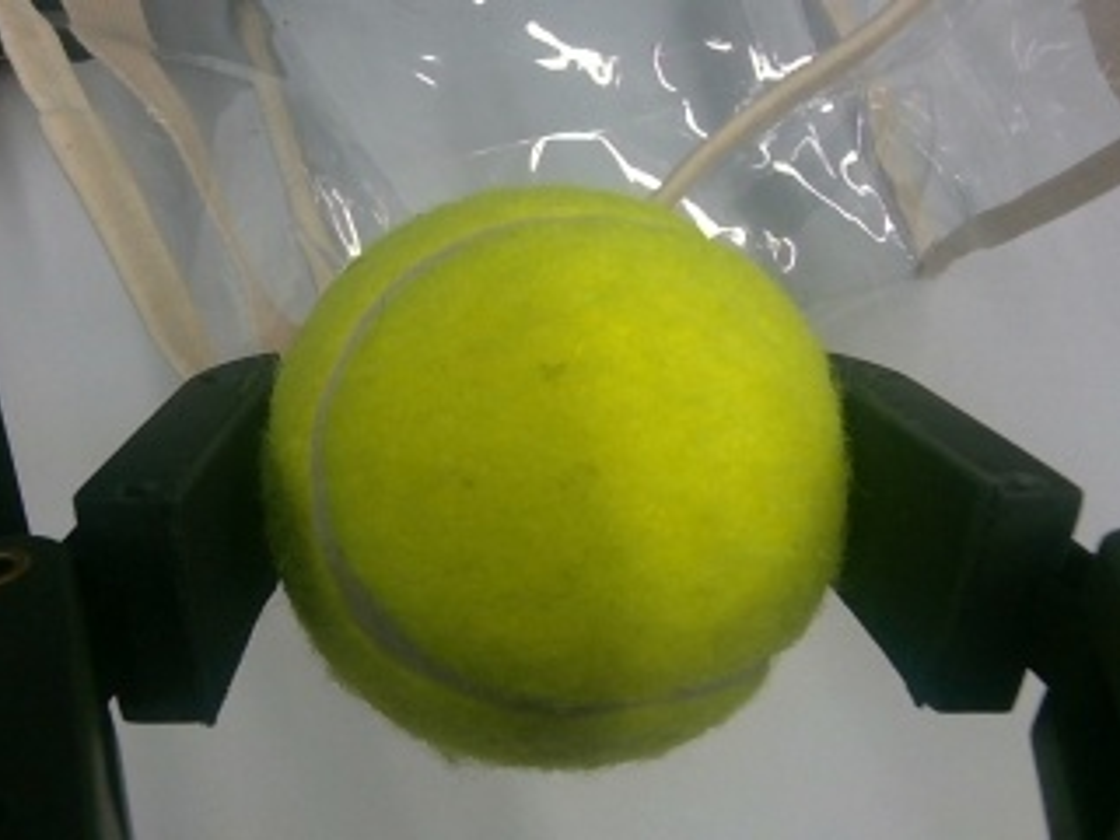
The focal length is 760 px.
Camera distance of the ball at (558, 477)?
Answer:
About 73 millimetres.
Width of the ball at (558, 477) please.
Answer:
About 66 millimetres.
